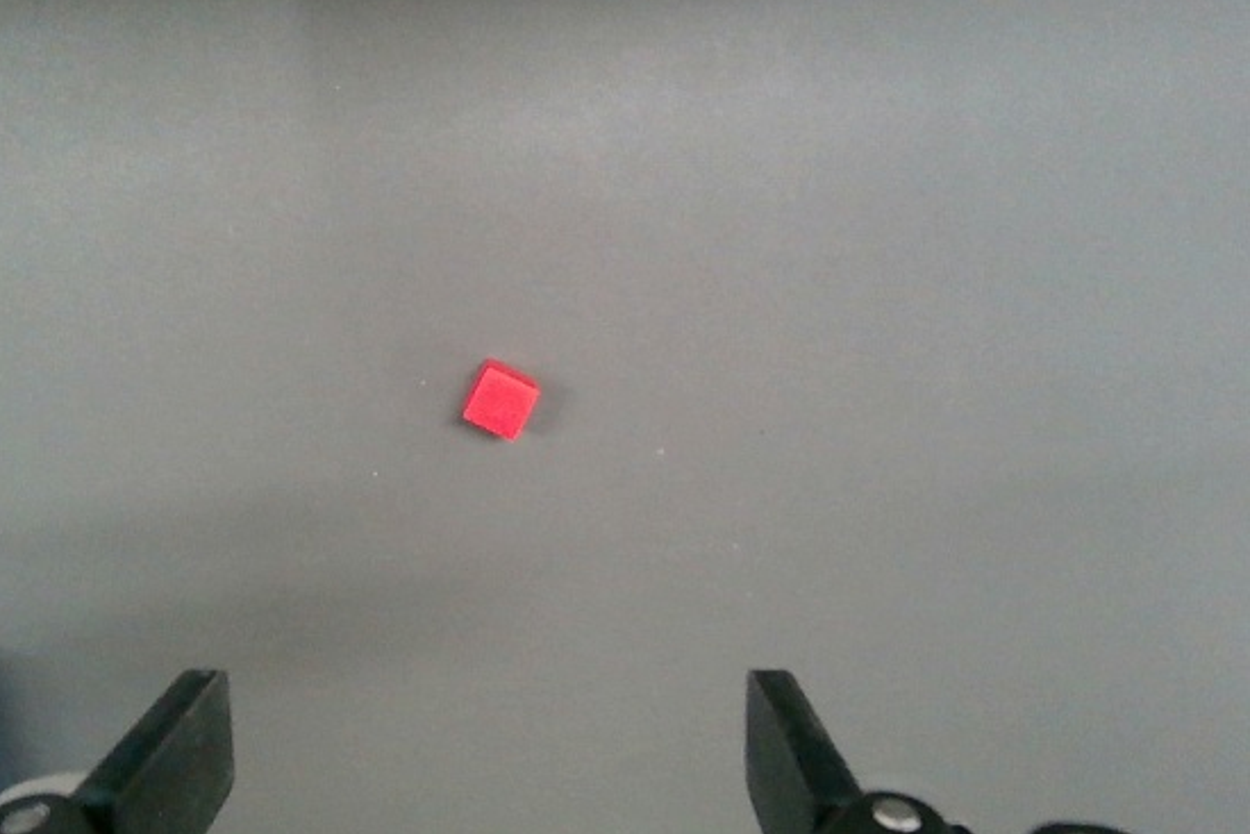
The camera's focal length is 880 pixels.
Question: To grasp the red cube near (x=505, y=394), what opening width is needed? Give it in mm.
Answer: Close to 38mm.

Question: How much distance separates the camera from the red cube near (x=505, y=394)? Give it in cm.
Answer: Roughly 54.7cm from the viewpoint.

